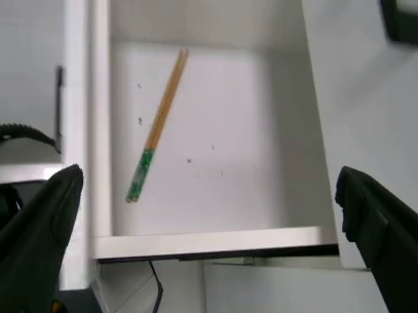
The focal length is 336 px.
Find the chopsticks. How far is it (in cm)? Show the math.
Pixel: (157, 129)
Edges: (131, 202), (184, 49)
Span in pixels = sqrt((184 - 131)**2 + (202 - 49)**2) = 162 px
True span ~ 22.7 cm
Distance = focal length * true span / span in pixels = 336 * 22.7 / 162 = 47.1 cm
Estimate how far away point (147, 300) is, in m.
0.54
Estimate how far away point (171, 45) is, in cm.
47.1
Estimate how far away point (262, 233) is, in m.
0.31
